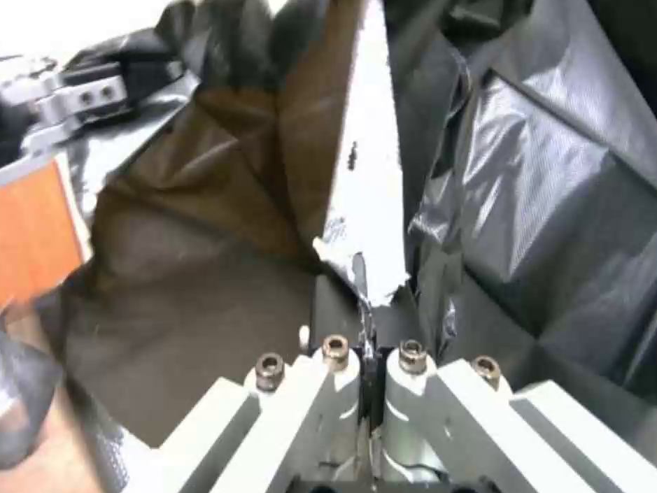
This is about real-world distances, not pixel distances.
Prompt: How far from the point at <636, 249> is the point at <508, 124>?
Response: 0.117m

Prompt: Work out how far the point at <527, 146> is from the point at <521, 275>.
Response: 0.083m

Prompt: Distance, the point at <511, 196> to the point at <509, 180>?
Response: 0.011m

Prompt: If I'm looking through this camera, how far away is the point at <511, 196>?
Response: 0.288m

Prompt: Work out how far the point at <606, 367> is from the camera's viewpoint.
Response: 0.278m

Prompt: What's the distance to the point at <521, 275> from the camera position?
Response: 0.295m

Prompt: Depth to the point at <527, 146>, please.
Response: 0.273m

